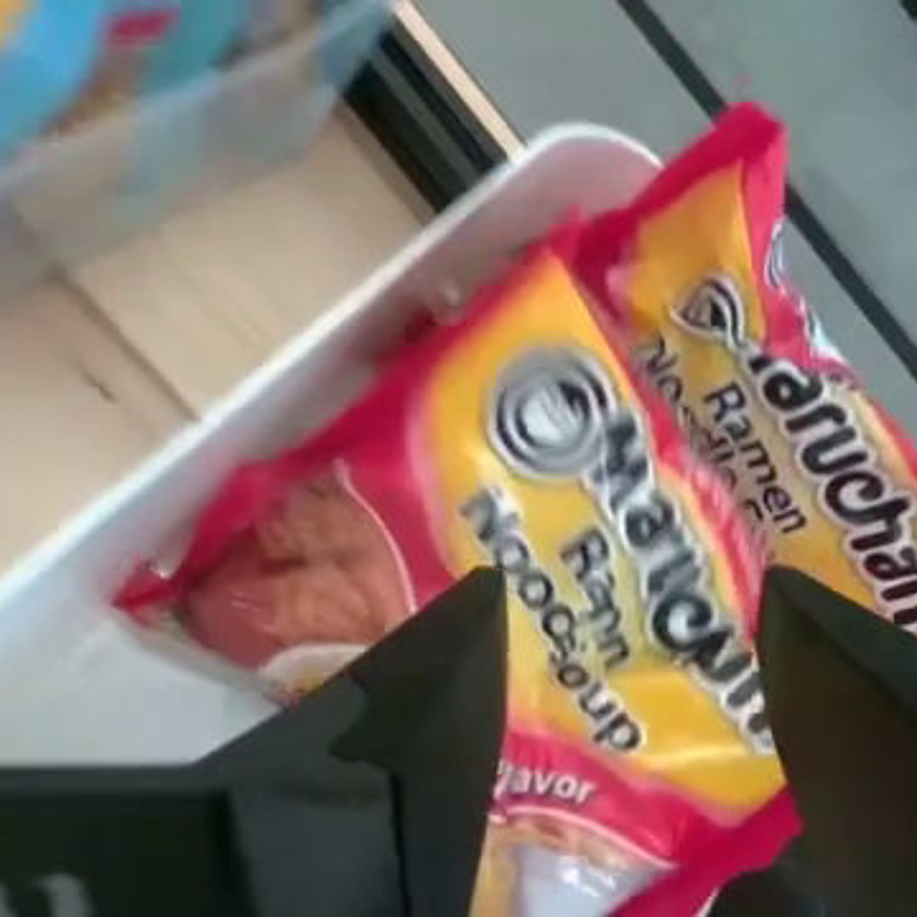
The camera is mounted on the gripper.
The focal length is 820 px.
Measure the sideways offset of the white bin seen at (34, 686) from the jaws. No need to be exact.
Left: 118 mm
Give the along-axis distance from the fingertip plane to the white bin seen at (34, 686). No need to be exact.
About 44 mm
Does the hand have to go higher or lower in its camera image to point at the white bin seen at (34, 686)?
Down
